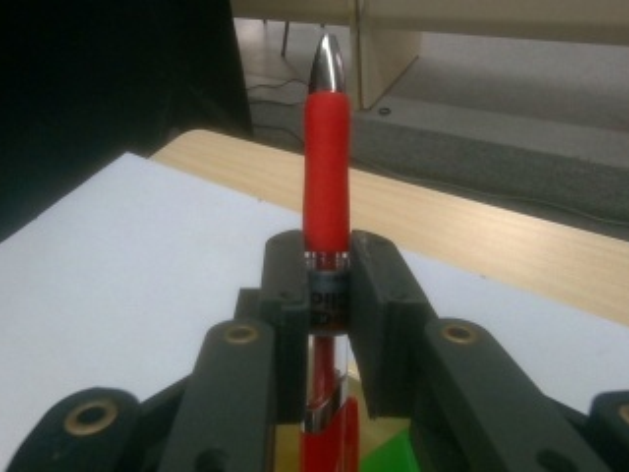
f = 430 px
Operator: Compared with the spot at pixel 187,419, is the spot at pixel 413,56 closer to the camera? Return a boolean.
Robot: False
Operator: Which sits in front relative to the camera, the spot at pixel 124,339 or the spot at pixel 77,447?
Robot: The spot at pixel 77,447
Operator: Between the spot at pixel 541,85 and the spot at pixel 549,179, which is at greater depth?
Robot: The spot at pixel 541,85
